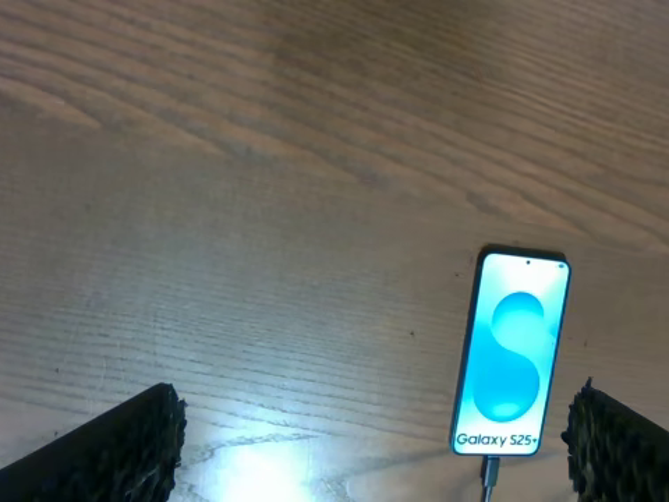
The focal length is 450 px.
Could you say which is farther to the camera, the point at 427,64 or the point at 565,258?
the point at 565,258

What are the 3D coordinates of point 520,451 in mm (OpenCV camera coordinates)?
(145, 157, 340)

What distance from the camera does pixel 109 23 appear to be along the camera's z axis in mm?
278

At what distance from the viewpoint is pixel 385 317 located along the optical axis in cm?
32.1

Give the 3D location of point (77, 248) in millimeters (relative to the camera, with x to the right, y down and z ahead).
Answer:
(-155, -1, 289)

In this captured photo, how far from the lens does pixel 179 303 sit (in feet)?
0.99

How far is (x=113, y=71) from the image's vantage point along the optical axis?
28.1 centimetres

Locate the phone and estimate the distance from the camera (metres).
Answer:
(514, 354), 0.329 metres

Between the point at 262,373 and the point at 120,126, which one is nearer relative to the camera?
the point at 120,126

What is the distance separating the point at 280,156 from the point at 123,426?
9.38 inches

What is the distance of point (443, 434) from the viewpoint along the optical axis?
0.34 metres

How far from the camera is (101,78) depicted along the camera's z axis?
0.921ft

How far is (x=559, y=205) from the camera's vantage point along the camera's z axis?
1.083 ft

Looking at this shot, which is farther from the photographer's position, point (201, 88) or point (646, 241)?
point (646, 241)

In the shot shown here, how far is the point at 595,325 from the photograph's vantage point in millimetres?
346

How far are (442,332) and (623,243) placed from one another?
16.7 centimetres
